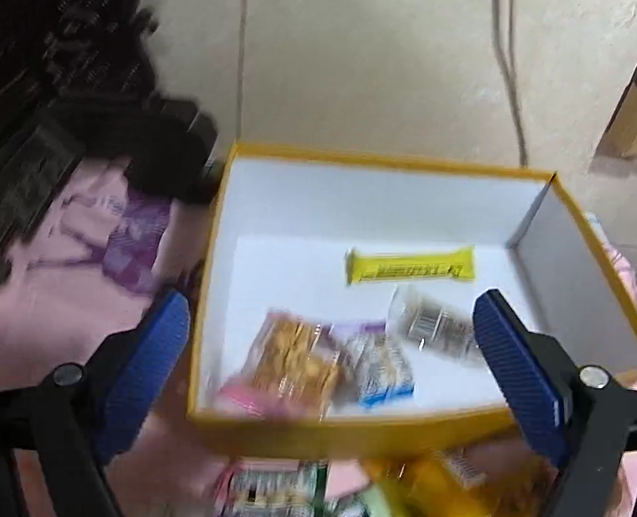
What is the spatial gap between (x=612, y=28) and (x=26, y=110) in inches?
25.55

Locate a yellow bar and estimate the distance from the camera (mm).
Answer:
(409,265), 400 mm

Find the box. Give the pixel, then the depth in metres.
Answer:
(395, 435), 0.213 metres

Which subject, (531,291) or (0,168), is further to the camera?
(531,291)

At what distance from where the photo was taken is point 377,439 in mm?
219

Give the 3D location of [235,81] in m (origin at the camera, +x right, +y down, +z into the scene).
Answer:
(-0.093, -0.192, 0.413)

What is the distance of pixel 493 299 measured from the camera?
4.16 inches

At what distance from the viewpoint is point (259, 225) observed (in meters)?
0.404

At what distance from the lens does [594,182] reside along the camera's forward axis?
0.490m

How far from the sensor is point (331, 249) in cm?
42.0

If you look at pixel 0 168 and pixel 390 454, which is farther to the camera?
pixel 0 168

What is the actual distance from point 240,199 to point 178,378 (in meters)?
0.171

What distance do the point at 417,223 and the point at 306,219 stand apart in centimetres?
11.3

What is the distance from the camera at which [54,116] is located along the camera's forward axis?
350 mm

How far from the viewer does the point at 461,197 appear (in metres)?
0.379

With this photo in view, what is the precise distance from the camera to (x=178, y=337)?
0.108 metres

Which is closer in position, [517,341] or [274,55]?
[517,341]

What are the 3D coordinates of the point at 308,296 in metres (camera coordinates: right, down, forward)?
(-0.010, 0.036, 0.381)

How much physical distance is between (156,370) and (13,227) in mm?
308
